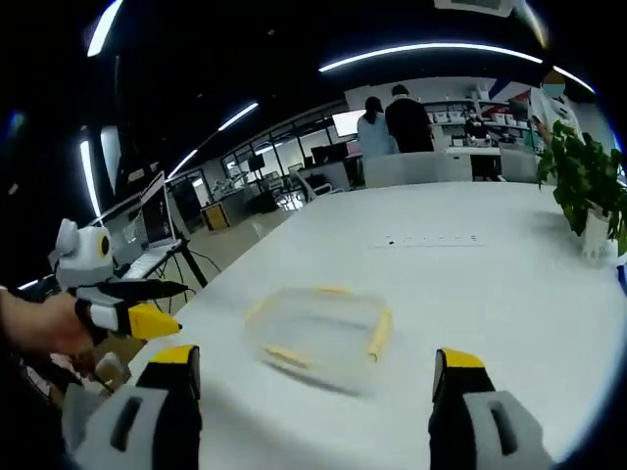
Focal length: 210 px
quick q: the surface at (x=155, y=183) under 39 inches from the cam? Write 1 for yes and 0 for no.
1
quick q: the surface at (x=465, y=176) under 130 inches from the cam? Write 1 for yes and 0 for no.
1
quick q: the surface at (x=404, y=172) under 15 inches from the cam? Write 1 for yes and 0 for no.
0
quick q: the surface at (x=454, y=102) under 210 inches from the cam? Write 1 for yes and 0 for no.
1
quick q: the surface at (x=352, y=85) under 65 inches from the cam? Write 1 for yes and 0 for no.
0
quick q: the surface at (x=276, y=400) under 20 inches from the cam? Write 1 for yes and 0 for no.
1
